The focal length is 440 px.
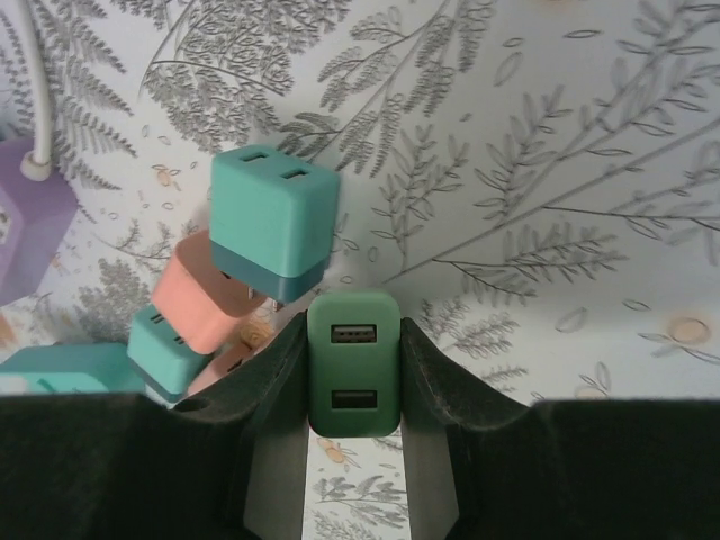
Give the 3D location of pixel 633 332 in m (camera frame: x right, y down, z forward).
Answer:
(0.080, 0.019, 0.129)

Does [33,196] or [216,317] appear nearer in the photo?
[216,317]

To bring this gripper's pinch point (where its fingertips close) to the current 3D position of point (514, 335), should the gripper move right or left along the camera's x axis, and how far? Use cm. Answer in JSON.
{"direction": "right", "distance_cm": 5.3}

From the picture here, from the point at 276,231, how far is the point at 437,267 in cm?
5.6

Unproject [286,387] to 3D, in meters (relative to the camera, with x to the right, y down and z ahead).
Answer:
(-0.015, 0.023, 0.085)

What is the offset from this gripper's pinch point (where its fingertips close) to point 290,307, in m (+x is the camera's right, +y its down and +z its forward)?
(-0.031, -0.001, 0.052)

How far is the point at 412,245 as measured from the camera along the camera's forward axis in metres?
0.154

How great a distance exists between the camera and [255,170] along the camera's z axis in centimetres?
14.5

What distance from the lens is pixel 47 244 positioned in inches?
11.10

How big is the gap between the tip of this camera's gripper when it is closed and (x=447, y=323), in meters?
0.035

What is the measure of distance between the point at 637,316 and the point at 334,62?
0.119m

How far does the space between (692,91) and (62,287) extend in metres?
0.371

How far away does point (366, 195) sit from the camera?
0.154 meters

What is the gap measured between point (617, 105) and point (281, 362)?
101mm

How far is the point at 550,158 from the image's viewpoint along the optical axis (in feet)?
0.392

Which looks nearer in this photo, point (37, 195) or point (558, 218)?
point (558, 218)

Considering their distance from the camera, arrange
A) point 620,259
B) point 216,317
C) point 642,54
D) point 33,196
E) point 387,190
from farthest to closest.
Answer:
point 33,196 → point 216,317 → point 387,190 → point 620,259 → point 642,54

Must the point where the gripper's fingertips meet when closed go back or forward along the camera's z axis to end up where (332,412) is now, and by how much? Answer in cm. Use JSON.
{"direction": "back", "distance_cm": 2.8}

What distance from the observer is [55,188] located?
0.810ft

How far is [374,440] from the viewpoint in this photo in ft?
0.696

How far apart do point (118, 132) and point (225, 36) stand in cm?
8.8

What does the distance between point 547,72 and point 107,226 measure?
239 mm

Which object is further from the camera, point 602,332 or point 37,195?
point 37,195

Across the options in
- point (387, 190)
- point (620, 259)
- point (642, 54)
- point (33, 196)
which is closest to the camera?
point (642, 54)

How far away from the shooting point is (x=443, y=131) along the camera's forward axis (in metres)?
0.131

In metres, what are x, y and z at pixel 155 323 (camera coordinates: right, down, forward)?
(-0.109, 0.029, 0.232)

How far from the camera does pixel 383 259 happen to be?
0.535 ft
